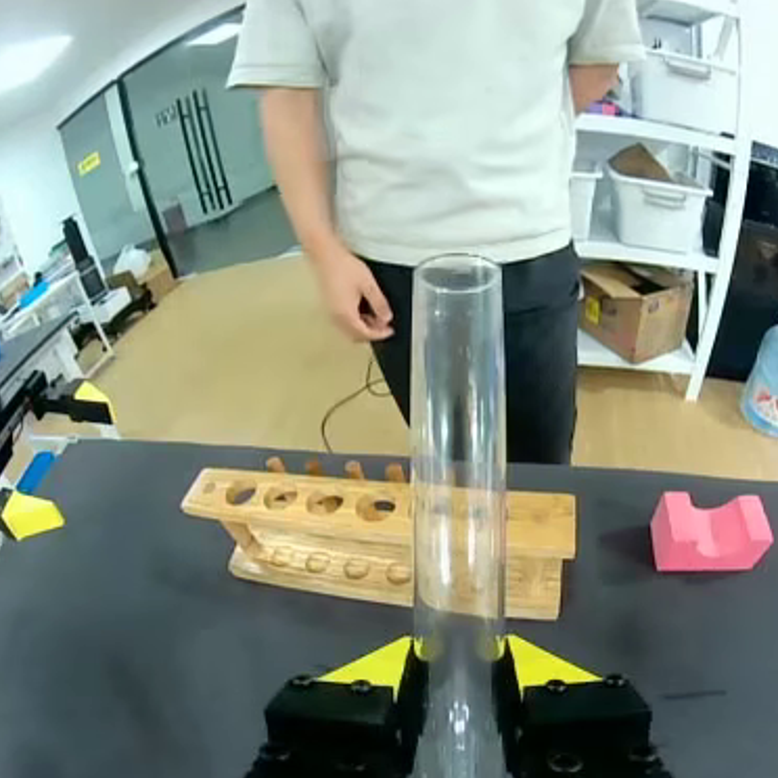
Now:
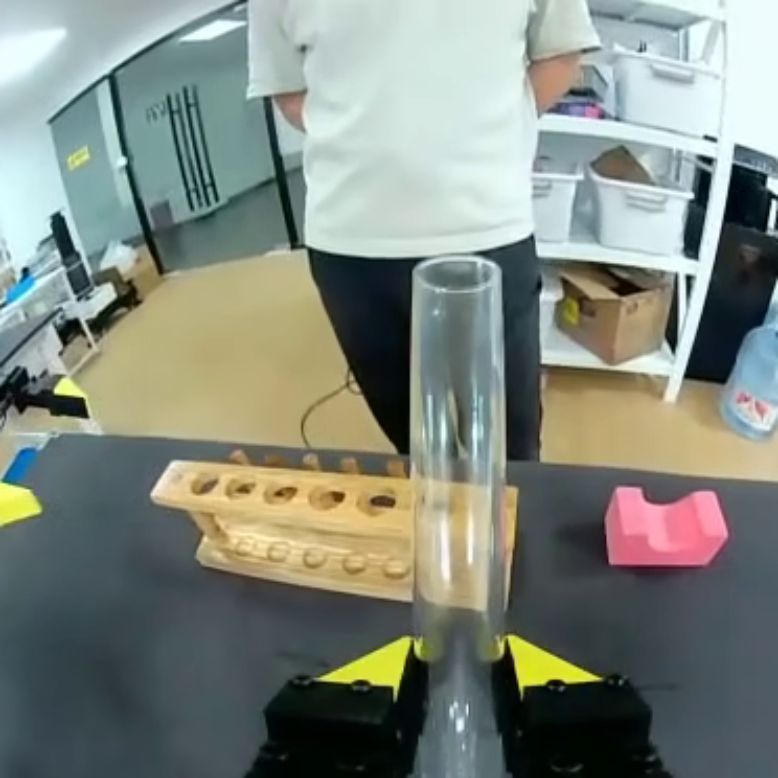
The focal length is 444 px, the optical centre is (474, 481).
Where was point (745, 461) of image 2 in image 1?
[768, 460]
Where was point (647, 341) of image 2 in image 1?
[668, 340]
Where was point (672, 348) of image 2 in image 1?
[692, 346]
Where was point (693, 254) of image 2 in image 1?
[712, 251]
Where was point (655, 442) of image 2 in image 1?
[677, 441]
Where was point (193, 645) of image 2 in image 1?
[226, 658]
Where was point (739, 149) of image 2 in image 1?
[756, 146]
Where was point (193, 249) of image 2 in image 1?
[207, 253]
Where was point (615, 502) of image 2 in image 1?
[663, 508]
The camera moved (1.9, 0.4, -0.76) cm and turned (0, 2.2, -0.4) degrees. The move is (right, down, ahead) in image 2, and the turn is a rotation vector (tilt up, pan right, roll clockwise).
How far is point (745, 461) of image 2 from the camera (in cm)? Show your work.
In image 1: (768, 460)
Lens distortion: too large to triangulate
Depth ≈ 136.2 cm
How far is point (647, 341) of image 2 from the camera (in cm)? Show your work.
In image 1: (668, 340)
Lens distortion: too large to triangulate
Depth ≈ 146.9 cm
